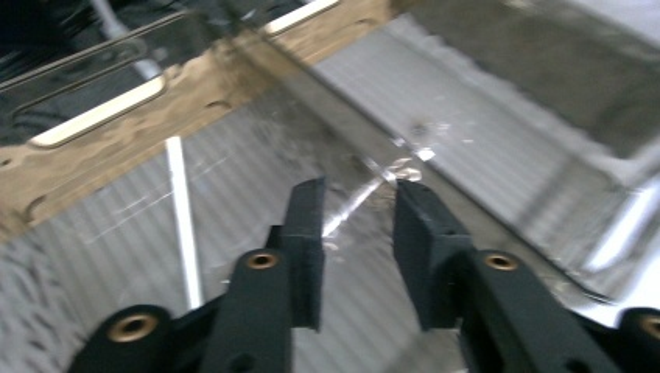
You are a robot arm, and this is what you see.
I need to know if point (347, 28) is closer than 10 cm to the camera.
No

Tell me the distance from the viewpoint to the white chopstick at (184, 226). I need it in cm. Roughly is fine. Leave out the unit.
21

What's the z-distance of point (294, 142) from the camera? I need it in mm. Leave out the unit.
213

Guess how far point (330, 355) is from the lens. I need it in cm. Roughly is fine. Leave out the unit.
18

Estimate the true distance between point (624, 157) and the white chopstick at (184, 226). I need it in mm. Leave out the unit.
321

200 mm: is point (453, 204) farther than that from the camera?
No

